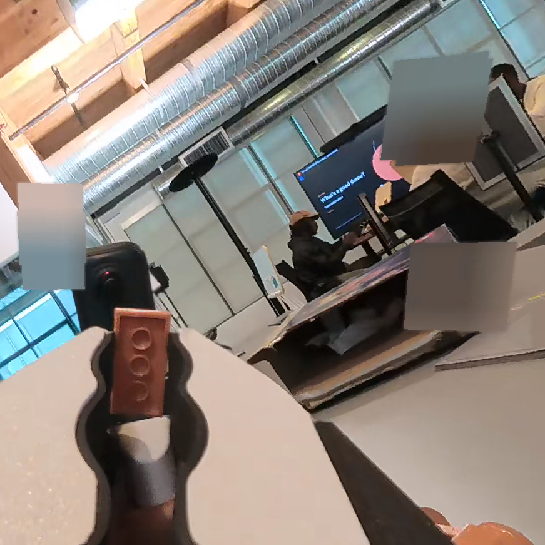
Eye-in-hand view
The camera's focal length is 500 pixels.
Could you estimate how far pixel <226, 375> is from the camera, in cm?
Roughly 10.7 cm.
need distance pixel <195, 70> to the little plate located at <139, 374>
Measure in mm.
Roughly 5270 mm.
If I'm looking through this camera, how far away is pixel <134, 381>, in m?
Roughly 0.138 m.
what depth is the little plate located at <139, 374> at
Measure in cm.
Roughly 13.7 cm.
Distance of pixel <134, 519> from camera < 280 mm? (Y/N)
Y.
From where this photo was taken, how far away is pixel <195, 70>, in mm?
Roughly 5024 mm.
